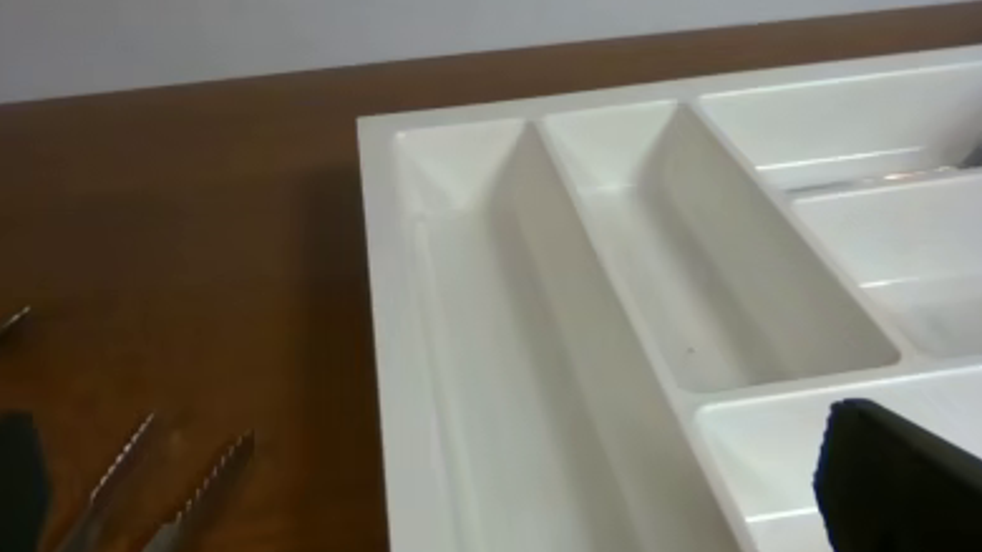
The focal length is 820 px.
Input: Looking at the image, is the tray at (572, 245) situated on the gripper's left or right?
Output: right
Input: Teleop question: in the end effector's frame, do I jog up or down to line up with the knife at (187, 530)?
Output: down
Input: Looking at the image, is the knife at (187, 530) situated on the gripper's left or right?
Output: left
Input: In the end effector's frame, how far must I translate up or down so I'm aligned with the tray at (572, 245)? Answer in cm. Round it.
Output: 12 centimeters down
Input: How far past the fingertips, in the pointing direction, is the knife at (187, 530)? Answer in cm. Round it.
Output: 13 centimeters
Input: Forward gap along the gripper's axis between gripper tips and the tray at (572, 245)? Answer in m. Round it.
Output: 0.23 meters
